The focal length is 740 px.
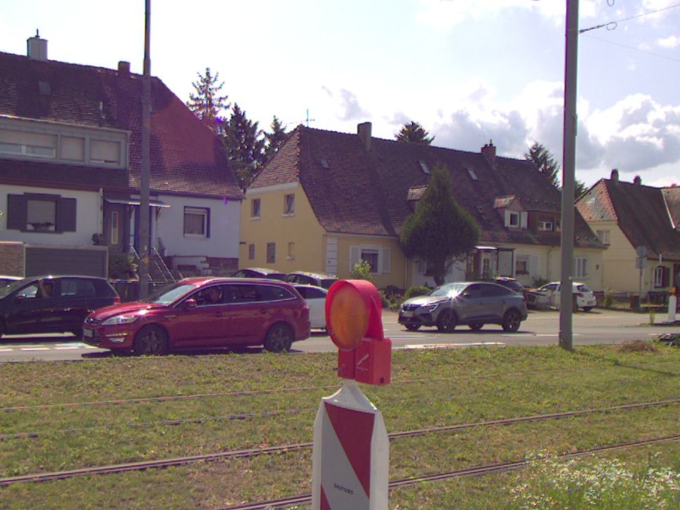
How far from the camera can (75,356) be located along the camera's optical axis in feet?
37.5

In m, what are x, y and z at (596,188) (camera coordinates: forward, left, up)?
(60.58, -19.27, 4.83)

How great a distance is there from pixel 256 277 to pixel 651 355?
882cm

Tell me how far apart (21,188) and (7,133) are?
7.83 ft

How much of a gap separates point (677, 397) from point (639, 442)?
375 cm

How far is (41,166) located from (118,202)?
3563 mm

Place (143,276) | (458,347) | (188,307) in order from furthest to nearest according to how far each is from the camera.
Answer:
(143,276), (458,347), (188,307)

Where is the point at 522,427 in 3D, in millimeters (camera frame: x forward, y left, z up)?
(8610, -2005, -1857)

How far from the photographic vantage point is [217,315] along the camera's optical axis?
46.7 ft

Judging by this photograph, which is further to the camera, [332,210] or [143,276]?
[332,210]

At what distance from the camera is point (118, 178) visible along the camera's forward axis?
3092 cm

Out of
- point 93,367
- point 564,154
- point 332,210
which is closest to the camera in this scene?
point 93,367

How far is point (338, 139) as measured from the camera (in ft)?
144

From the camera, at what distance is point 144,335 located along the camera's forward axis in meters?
13.3

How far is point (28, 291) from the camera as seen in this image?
17353mm

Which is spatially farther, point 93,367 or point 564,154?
point 564,154

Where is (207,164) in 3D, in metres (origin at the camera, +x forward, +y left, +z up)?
(35.00, 6.33, 4.17)

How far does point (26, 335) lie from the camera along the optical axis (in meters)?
15.9

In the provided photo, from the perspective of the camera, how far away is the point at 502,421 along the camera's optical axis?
29.2 feet

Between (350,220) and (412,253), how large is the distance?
3636 mm

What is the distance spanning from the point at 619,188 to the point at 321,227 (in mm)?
33333

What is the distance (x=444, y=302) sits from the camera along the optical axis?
2376 cm

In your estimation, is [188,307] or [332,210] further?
[332,210]
